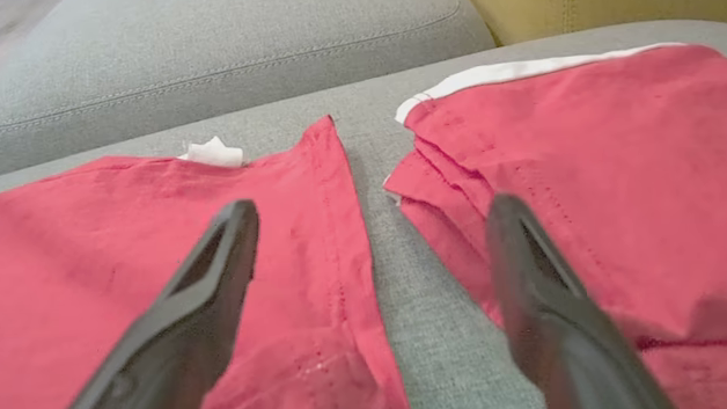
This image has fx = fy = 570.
### how far is it pixel x=71, y=257 to pixel x=46, y=145
Answer in centimeters. A rough figure will do. Just the number.
35

### Estimate the real-world distance between the jersey at x=30, y=309 and pixel x=358, y=159. Answer in centimeters. A rough figure will do. Just the number.
15

### For my depth test, please say which of pixel x=358, y=159 and pixel x=713, y=126 is the farther object.
pixel x=358, y=159

